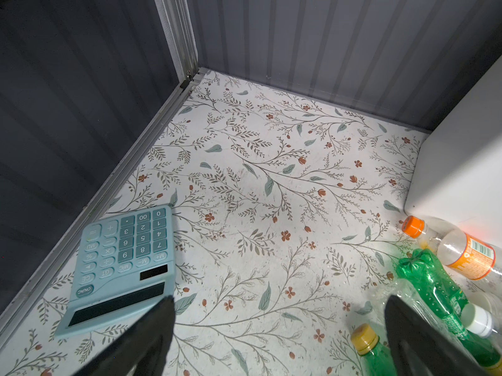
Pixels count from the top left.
Operator: side-to-side offset of the barcoded bottle located at (484, 263) from fingertips
Robot: Right by 29.4 centimeters
Operator: side-to-side offset of the yellow-capped green bottle located at (376, 354) from fingertips
Robot: Right by 11.8 centimeters
Operator: side-to-side offset of the calculator from fingertips
Robot: Left by 19.6 centimeters
Operator: What is the vertical displacement of the yellow-capped green bottle located at (376, 354) from the gripper axis in the gripper's own frame?
Robot: Down by 19.1 centimeters
Operator: What forward distance along the tool axis separates the fingertips from the barcoded bottle located at (484, 263)?
Robot: 15.7 centimeters
Operator: distance from camera to the yellow-capped green bottle located at (376, 354)?
Robot: 25.2 centimeters
Operator: Would the hand remain short of the calculator following a 20 centimeters forward move along its axis? True or false?
Robot: False
